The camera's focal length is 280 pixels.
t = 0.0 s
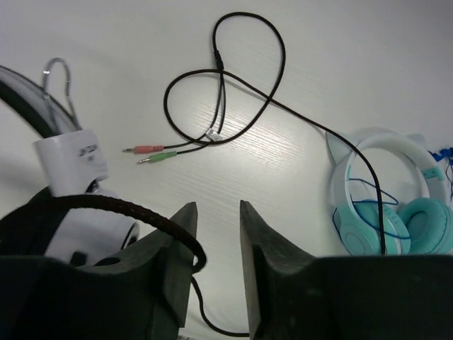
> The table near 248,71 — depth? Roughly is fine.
It's about 388 mm away.
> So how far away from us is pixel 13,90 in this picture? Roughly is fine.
I'd estimate 130 mm.
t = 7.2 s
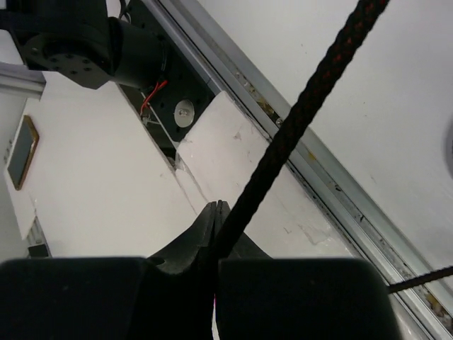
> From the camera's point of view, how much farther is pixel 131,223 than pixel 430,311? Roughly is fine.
205 mm.
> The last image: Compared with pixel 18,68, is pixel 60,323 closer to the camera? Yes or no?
yes
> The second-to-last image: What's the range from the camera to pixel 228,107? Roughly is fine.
Approximately 379 mm.
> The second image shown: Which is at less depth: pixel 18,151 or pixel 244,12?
Closer: pixel 244,12
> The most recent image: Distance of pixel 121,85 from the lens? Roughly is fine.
About 396 mm.
